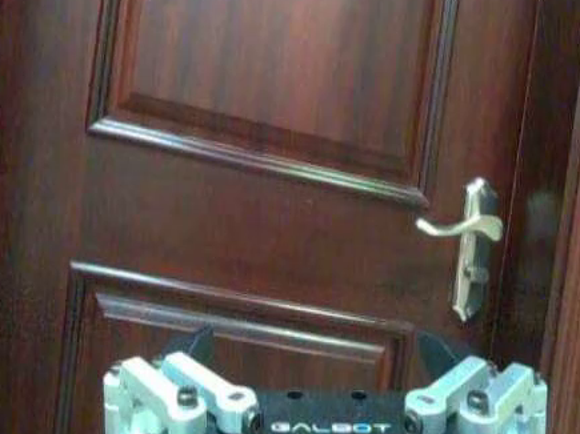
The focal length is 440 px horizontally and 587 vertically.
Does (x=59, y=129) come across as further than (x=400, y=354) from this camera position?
No

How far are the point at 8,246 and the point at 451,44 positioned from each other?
1.949 ft

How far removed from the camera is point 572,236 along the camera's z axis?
1.613 ft

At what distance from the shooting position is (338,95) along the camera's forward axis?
56.6 cm

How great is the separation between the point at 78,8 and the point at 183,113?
0.15 m

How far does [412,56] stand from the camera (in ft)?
1.88

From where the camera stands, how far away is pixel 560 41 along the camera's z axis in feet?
1.75

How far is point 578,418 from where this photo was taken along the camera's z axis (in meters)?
0.49

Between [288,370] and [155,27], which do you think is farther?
[288,370]

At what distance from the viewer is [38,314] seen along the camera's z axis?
541 millimetres

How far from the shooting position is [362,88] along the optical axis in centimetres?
56.8

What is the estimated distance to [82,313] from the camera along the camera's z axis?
549 millimetres

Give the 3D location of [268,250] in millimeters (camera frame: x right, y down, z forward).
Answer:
(-28, 33, 575)

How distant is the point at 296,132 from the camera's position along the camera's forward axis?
0.56 meters

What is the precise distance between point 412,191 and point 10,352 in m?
0.54

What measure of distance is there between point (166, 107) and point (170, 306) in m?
0.19

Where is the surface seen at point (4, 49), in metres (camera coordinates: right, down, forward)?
(-0.335, -0.148, 0.507)

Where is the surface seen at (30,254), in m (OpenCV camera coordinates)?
(-0.318, 0.034, 0.534)

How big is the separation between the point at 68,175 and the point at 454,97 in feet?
1.65

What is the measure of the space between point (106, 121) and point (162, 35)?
0.346 ft

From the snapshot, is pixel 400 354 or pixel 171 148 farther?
pixel 400 354
